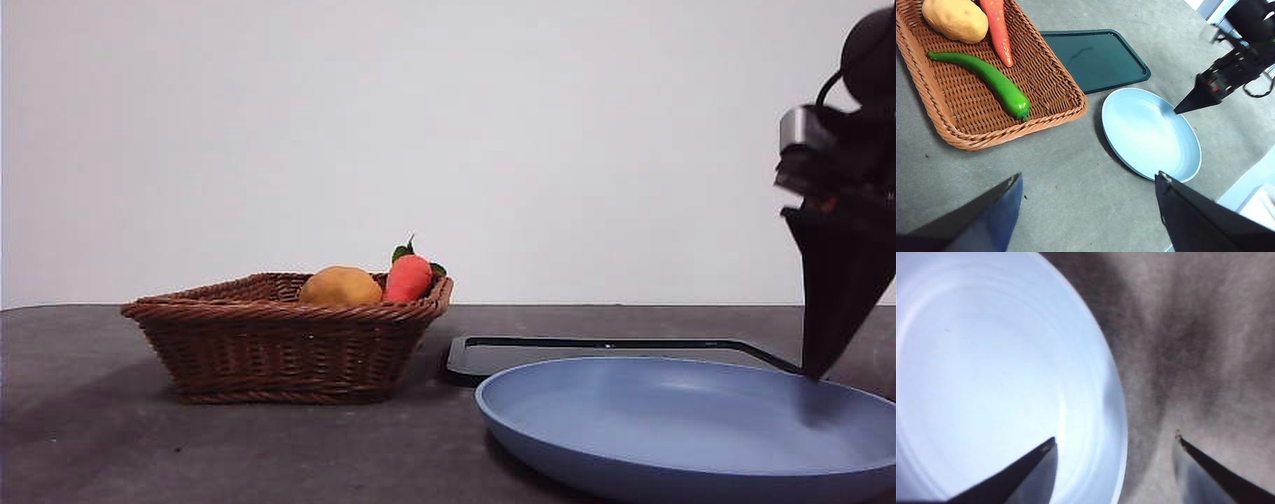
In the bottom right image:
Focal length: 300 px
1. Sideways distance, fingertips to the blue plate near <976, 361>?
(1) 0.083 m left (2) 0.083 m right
1
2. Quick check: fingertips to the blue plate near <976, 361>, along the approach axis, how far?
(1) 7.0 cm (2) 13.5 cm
1
